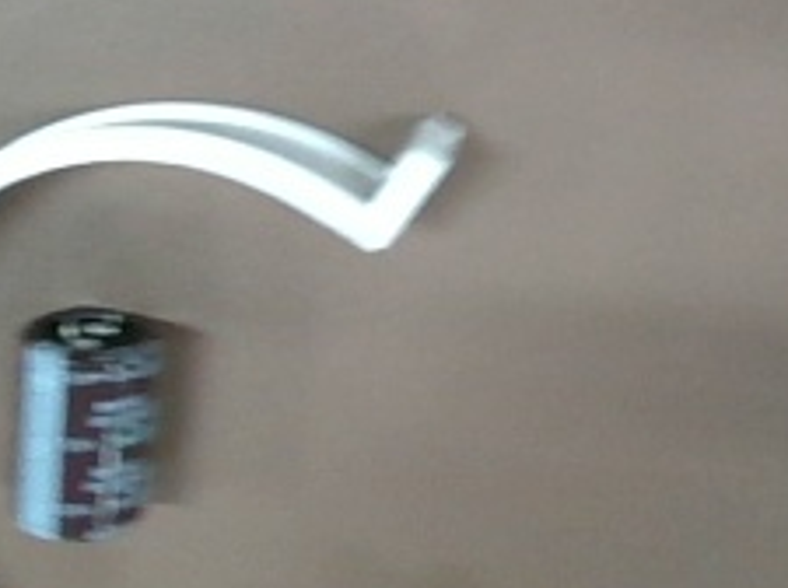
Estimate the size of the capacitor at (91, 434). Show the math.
Actual size ≈ 5.3 cm
Opposite edges: (91, 309), (91, 537)
Apparent size = 537 − 309 = 228 px
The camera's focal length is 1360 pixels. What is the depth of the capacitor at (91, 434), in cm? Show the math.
Depth = focal length × actual size / apparent size = 1360 × 5.3 / 228 = 31.6 cm
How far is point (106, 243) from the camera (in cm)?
31.7
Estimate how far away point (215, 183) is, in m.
0.313
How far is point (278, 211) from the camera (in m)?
0.314
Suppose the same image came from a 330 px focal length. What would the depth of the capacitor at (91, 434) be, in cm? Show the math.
Depth = focal length × actual size / apparent size = 330 × 5.3 / 228 = 7.7 cm
